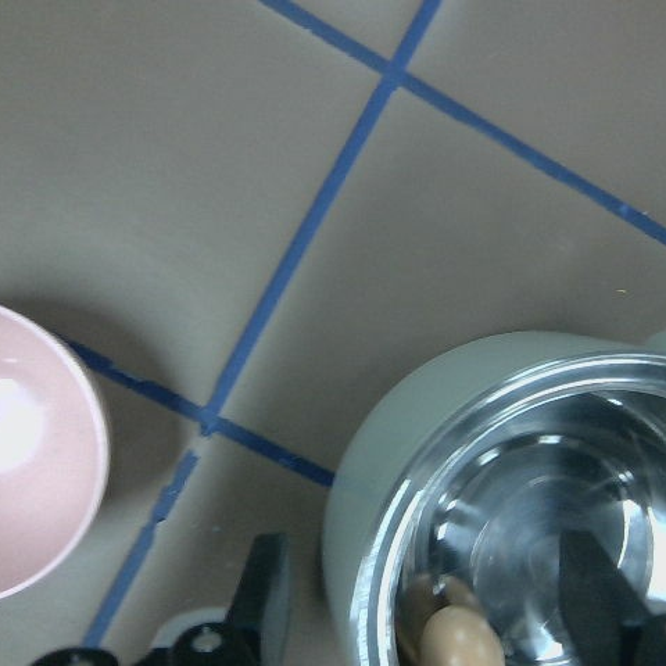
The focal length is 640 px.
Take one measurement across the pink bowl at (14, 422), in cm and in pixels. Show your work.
Physical size ≈ 13.1 cm
Opposite edges: (15, 314), (15, 591)
Size in the image = 591 - 314 = 277 px
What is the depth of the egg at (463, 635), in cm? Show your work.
Physical size ≈ 4.1 cm
Opposite edges: (422, 635), (496, 635)
Size in the image = 496 - 422 = 74 px
Depth = focal length · physical size / size in the image = 640 · 4.1 / 74 = 35.5 cm
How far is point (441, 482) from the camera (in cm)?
27.7
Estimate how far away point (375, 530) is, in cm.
26.2
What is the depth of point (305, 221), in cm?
38.2
